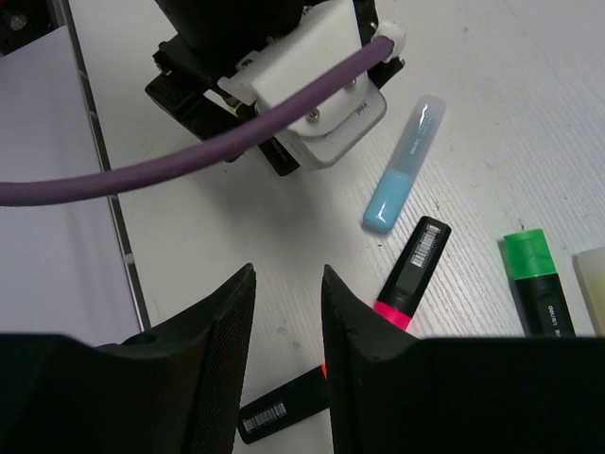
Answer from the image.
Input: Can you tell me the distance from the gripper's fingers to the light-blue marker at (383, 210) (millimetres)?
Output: About 146 mm
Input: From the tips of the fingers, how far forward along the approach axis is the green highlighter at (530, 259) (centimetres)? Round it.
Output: About 6 cm
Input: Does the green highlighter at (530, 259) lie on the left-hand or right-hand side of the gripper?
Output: Right
